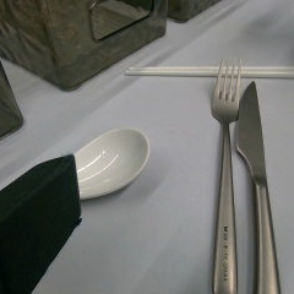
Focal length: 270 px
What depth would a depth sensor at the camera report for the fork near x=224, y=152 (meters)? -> About 0.188 metres.
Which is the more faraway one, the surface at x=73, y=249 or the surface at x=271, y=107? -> The surface at x=271, y=107.
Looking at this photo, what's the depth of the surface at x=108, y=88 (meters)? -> About 0.241 metres.
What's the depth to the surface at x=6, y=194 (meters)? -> About 0.068 metres.
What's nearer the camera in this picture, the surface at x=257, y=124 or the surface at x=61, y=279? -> The surface at x=61, y=279.
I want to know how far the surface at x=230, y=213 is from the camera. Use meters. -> About 0.158 metres.
